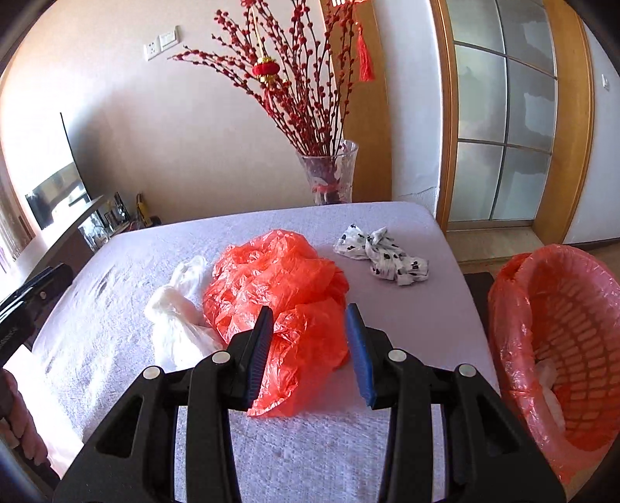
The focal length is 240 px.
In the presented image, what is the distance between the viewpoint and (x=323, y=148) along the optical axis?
17.40 inches

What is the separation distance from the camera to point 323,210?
34.5 centimetres

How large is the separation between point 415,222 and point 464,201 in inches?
45.49

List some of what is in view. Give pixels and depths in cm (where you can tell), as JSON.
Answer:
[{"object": "crumpled red plastic bag", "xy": [277, 306]}, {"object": "red-lined bin", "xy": [558, 348]}, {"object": "cloth-covered table", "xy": [329, 437], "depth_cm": 12.4}, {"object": "spotted wrapper", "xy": [384, 254], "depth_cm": 22.2}, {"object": "white plastic bag", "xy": [176, 317], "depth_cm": 18.3}]

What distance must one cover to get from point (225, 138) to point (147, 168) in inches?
17.41

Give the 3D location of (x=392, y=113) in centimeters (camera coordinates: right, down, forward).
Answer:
(27.3, -45.6, 66.0)

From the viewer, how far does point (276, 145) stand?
78.6 cm

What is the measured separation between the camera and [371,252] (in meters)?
0.228

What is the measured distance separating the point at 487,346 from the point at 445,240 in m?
0.143

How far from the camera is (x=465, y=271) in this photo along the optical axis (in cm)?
102.1

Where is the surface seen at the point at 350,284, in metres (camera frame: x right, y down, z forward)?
(0.040, 0.032, 0.229)

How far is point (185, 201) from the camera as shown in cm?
97.2

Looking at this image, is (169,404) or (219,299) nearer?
(169,404)

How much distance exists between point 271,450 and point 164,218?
120.3cm

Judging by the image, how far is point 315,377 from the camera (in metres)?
0.130

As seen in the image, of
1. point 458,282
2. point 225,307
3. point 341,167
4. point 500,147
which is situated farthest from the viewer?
point 500,147

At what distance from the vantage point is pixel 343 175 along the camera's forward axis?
475mm

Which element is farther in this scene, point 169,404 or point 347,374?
point 347,374
